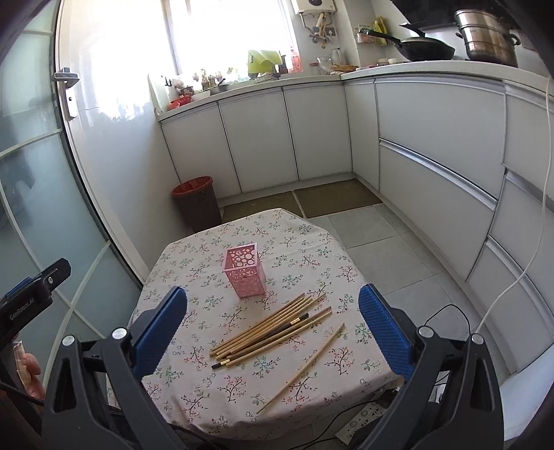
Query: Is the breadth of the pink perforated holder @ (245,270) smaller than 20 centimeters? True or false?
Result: true
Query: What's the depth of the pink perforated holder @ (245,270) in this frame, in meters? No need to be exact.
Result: 0.44 meters
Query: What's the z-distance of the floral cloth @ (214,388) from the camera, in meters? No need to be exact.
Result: 0.30 meters
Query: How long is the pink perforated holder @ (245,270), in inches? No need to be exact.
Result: 5 inches
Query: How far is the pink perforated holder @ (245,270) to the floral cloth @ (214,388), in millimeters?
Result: 252 millimeters
